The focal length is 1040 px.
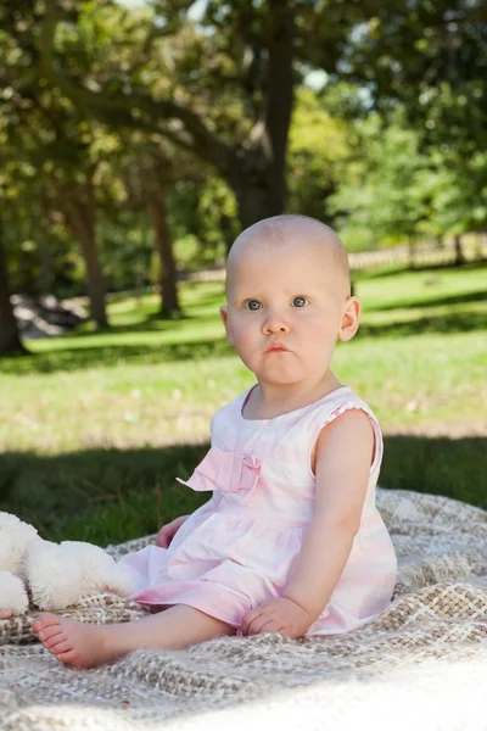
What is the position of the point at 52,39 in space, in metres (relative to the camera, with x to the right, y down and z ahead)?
(-2.25, -3.84, 12.29)

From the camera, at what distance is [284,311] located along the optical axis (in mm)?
2666

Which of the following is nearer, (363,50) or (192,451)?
(192,451)

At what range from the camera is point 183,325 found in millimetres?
23672

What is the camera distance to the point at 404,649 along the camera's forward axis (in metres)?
2.28

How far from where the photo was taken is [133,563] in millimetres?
3051

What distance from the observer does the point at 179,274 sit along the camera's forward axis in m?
62.2

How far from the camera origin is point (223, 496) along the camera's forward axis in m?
2.82

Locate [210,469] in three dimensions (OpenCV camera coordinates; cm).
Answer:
(-9, 28, 280)

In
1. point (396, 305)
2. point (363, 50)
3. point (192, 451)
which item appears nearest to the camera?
point (192, 451)

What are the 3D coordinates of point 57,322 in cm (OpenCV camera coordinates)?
(-619, -144, 3472)

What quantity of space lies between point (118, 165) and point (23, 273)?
32.1m

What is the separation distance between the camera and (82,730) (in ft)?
5.65

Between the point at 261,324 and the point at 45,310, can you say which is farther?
the point at 45,310

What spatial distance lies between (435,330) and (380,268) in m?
38.4

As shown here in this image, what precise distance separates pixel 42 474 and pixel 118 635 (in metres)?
3.35

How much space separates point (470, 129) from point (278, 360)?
15.7 metres

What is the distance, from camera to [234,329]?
2744 millimetres

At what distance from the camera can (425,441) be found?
18.7ft

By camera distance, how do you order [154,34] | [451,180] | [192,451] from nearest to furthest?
[192,451] < [154,34] < [451,180]

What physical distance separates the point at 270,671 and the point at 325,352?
91cm

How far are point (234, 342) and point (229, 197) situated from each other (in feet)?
111

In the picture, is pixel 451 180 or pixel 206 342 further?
pixel 451 180
